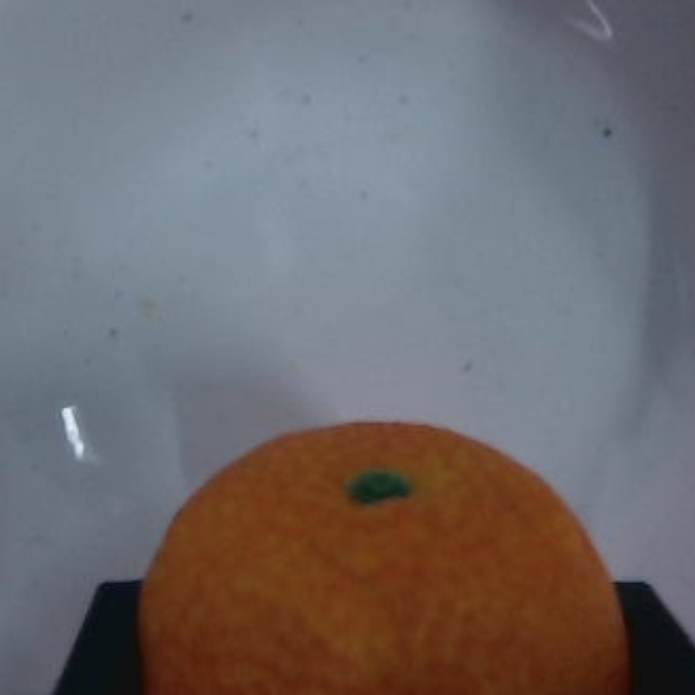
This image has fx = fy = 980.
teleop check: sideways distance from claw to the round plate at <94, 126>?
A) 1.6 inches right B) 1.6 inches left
B
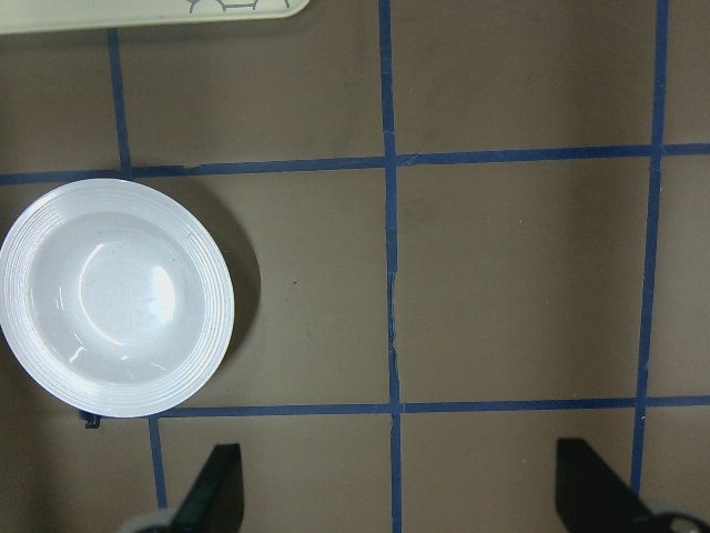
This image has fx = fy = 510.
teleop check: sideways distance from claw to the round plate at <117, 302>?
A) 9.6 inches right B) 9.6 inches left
B
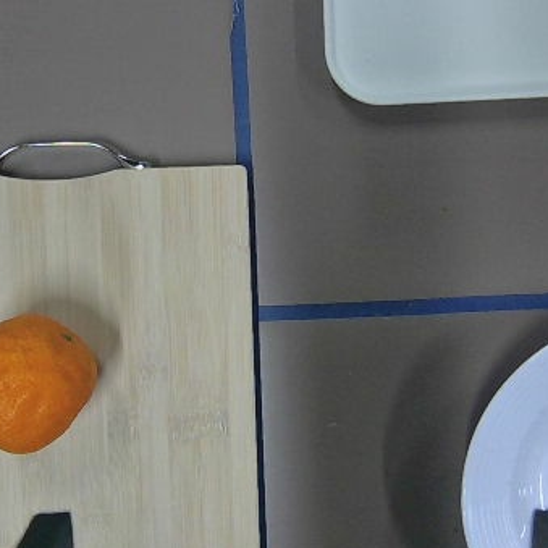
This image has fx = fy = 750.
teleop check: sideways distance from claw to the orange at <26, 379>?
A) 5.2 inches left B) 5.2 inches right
A
